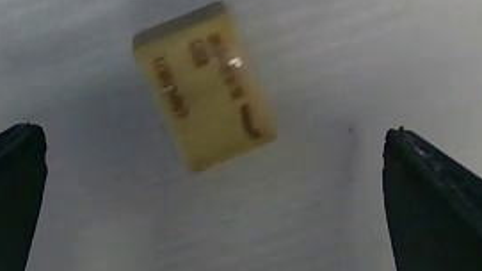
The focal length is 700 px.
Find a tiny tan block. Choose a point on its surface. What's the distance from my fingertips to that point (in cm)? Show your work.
Where the fingertips would meet: at (210, 142), depth ≈ 14.9 cm
Tiny tan block: at (191, 57), depth ≈ 15.1 cm
Ahead = object depth − fingertip depth = 15.1 − 14.9 = 0.2 cm
Right of the fingertips ≈ -0.4 cm
Down from the fingertips ≈ -1.8 cm
Distance = √(ahead² + right² + down²) = √(0.2² + (-0.4)² + (-1.8)²) = 1.9 cm
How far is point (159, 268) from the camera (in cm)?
18.0
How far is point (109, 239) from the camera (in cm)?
17.6
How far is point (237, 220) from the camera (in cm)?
17.9
